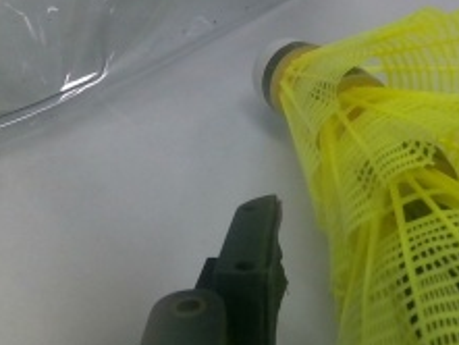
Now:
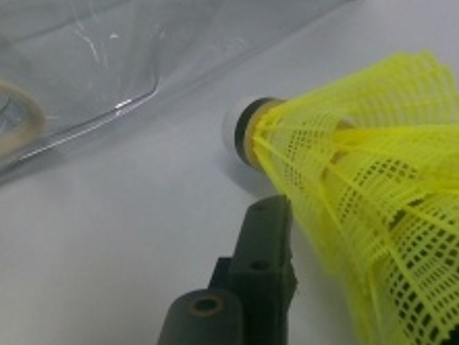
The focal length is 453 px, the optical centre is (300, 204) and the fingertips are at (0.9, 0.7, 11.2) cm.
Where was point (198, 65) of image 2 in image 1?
[154, 46]
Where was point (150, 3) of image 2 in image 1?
out of view
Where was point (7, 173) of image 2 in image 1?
out of view
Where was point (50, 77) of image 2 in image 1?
out of view
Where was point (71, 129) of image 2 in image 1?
[3, 116]
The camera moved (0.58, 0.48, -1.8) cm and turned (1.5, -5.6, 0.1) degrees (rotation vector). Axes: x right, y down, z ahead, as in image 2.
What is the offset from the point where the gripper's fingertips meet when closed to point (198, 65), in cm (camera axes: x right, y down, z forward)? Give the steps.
Same point in image 1: (154, 46)
Lens distortion: small
With the camera's turn undone = (154, 46) rotated by (-1.5, 5.6, -0.1) degrees = (202, 63)
Shift in x = 202 − 198 = 4 px, too small to triangulate
Depth by eye ≈ 22.4 cm
Right of the camera = (x − centre x) × depth / focal length = (198 − 300) × 22.4 / 453 = -5.0 cm
Down from the camera = (y − centre y) × depth / focal length = (65 − 204) × 22.4 / 453 = -6.9 cm
Offset = (right, down, depth) − fingertips = (-5.0, -6.9, 22.4) − (0.9, 0.7, 11.2) = (-5.9, -7.6, 11.2) cm
If I closed now, would that point be between the fingertips? no
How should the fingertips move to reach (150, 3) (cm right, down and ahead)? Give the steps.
Same point in image 1: out of view, so can't triangulate
Depth by eye ≈ 27.2 cm
Right of the camera ≈ -9.1 cm
Down from the camera ≈ -12.2 cm
Offset = (right, down, depth) − fingertips = (-9.1, -12.2, 27.2) − (0.9, 0.7, 11.2) = (-10.0, -12.9, 16.0) cm
If I closed now, would that point be between the fingertips? no
